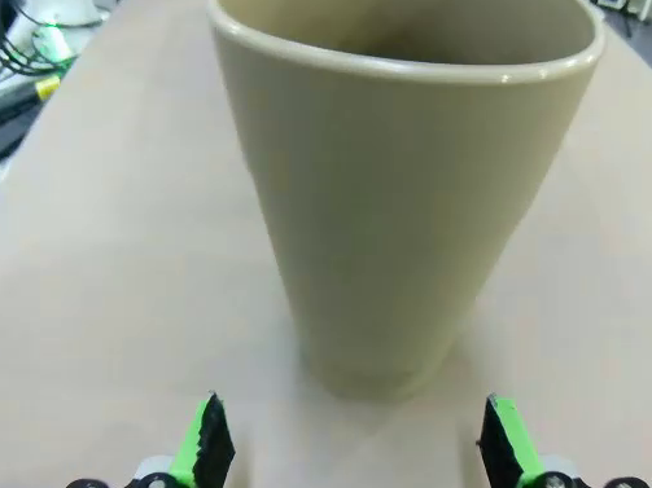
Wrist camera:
camera to the surface at (266, 149) distance pls
Use cm. Round it.
=> 10 cm
Find the distance between the surface at (156, 179) and the camera. Use cm. Round it.
=> 28 cm
distance from camera to the surface at (547, 348)? Use cm. Round it.
=> 20 cm
